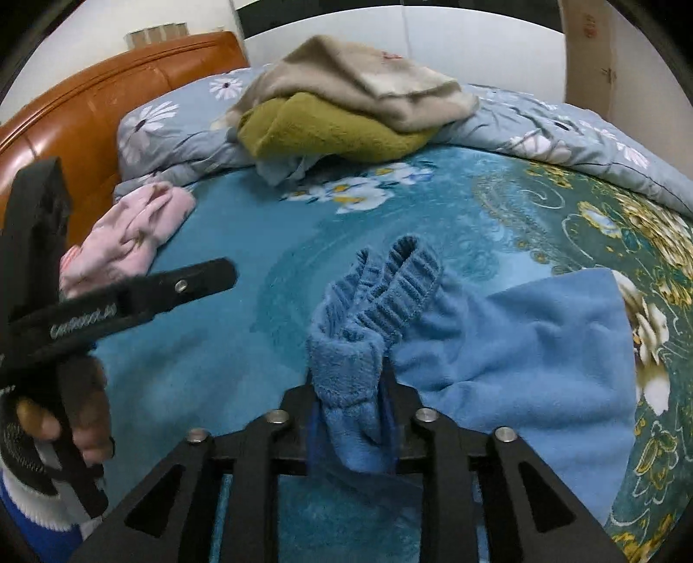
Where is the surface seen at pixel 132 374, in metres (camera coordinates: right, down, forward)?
(-0.231, 0.082, 0.212)

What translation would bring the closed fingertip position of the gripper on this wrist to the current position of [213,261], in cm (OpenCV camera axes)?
(-7.4, -5.7, 0.4)

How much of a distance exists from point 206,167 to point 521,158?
667 millimetres

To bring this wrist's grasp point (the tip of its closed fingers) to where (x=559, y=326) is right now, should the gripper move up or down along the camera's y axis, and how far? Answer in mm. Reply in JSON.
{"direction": "up", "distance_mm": 22}

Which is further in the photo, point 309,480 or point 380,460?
point 309,480

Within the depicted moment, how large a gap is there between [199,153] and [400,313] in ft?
2.08

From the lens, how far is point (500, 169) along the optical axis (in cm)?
33.8

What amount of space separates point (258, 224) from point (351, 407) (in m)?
0.31

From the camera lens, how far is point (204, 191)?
484mm

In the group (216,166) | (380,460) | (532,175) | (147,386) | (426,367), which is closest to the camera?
(380,460)

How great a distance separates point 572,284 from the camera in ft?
0.39

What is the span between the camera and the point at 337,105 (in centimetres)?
34.5

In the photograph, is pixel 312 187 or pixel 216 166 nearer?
pixel 312 187

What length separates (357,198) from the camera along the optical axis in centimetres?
33.6

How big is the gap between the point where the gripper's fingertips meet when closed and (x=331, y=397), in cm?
3.8

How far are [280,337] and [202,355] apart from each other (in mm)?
81

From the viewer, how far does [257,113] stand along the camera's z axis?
13.97 inches

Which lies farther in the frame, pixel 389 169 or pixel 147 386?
pixel 389 169

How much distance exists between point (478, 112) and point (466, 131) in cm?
9.0

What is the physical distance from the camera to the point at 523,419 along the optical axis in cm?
8.9

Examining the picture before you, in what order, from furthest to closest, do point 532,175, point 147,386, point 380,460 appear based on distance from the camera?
point 532,175 → point 147,386 → point 380,460

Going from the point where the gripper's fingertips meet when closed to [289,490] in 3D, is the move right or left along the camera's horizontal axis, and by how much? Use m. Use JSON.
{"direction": "left", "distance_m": 0.037}

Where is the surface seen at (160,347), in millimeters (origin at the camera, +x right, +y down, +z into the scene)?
(-196, 52, 229)

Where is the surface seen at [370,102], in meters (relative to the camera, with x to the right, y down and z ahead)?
(0.039, -0.314, 0.341)

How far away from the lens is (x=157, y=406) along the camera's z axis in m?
0.18

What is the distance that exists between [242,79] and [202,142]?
52.4 centimetres

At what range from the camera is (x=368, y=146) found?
0.35 meters
